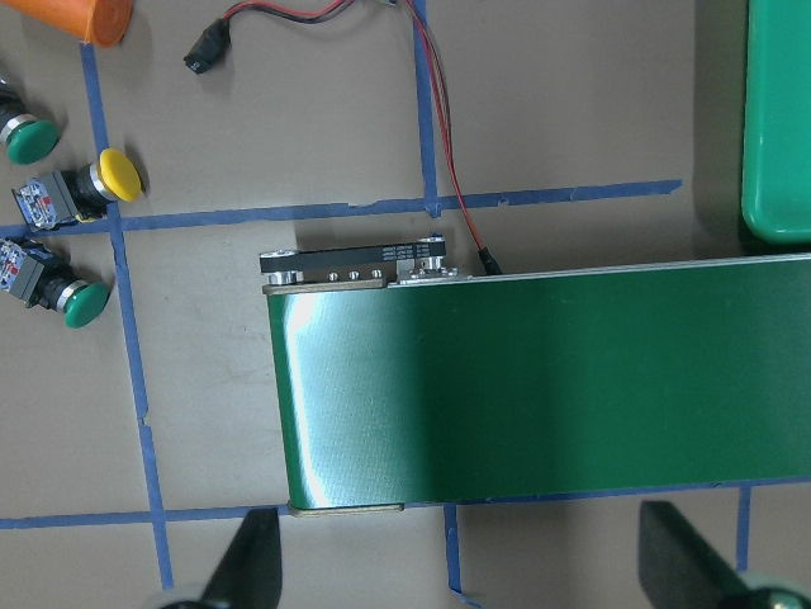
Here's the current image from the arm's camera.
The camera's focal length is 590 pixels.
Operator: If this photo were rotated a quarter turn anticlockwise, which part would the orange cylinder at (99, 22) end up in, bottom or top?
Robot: bottom
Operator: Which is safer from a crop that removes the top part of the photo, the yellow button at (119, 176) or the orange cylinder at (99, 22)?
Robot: the yellow button
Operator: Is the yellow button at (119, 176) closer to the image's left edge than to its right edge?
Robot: yes
